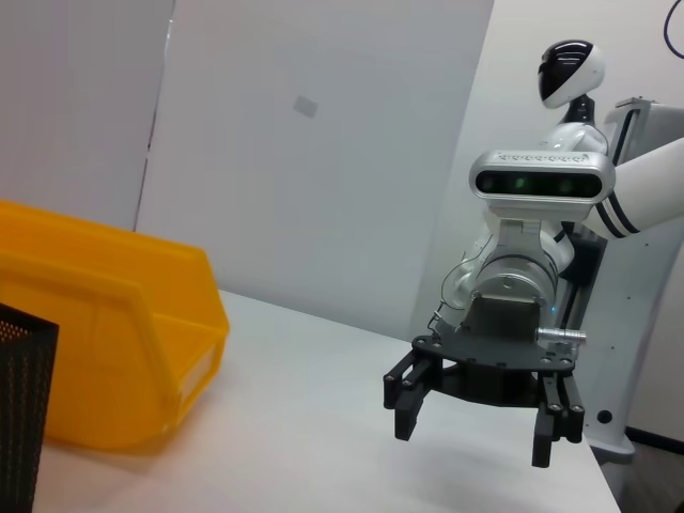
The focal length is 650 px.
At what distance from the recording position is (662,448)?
2.625 metres

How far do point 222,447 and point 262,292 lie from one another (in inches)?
17.78

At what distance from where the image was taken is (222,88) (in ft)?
2.859

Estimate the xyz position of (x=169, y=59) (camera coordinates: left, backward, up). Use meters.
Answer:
(0.221, -0.875, 0.268)

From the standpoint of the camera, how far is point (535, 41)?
7.986ft

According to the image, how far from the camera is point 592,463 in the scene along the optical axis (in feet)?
1.951

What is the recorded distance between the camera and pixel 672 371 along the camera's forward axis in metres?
2.578

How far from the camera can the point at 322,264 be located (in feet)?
2.931

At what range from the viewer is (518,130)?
98.10 inches

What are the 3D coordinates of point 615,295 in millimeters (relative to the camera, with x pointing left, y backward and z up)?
(-830, -1949, -106)

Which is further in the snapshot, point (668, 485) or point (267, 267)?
point (668, 485)

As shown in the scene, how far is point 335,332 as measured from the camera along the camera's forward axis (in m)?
0.801

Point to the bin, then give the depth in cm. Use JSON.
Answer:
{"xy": [106, 330], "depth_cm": 40.5}

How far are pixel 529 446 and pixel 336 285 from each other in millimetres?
371

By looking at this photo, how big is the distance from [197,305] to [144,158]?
43.0 centimetres

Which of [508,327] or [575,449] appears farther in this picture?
[575,449]

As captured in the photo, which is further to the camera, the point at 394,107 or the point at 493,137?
the point at 493,137

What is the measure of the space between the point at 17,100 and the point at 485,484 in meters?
0.714
